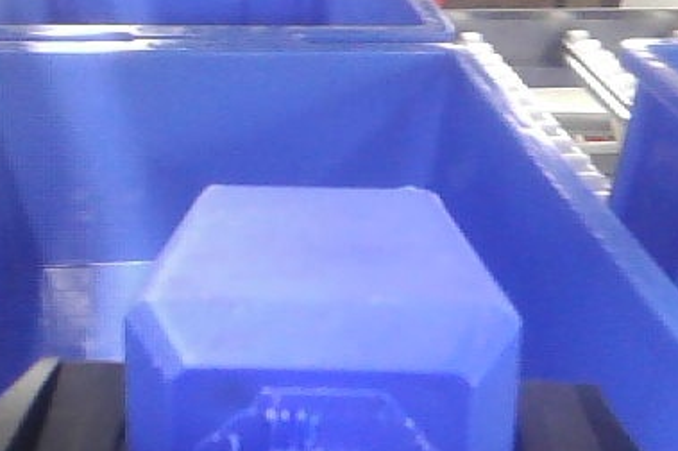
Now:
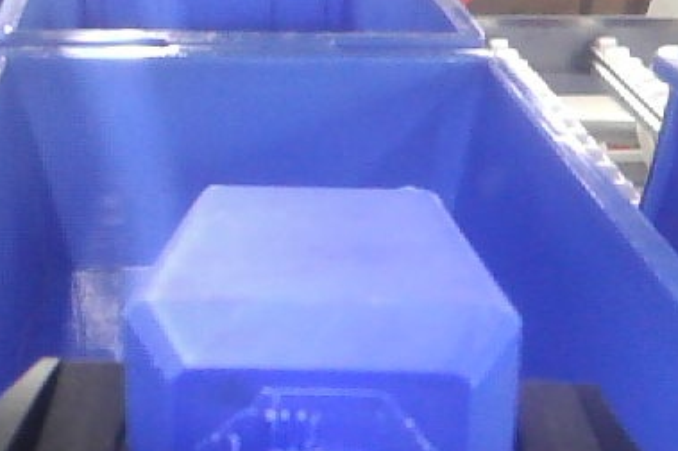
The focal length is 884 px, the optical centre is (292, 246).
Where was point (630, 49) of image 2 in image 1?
[601, 41]
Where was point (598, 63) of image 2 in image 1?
[569, 55]
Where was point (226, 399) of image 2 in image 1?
moved
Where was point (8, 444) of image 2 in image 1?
on the gripper
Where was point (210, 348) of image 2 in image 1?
moved
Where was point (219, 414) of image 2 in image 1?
moved
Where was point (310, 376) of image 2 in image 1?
moved
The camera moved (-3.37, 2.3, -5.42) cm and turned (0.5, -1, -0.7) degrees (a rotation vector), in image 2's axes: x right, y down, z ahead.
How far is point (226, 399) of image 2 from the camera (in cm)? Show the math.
In image 1: it moved, so can't triangulate
Depth by eye ≈ 8.5 cm
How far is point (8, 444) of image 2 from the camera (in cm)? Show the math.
In image 1: it moves with the camera, so can't triangulate
Depth by eye ≈ 8.9 cm
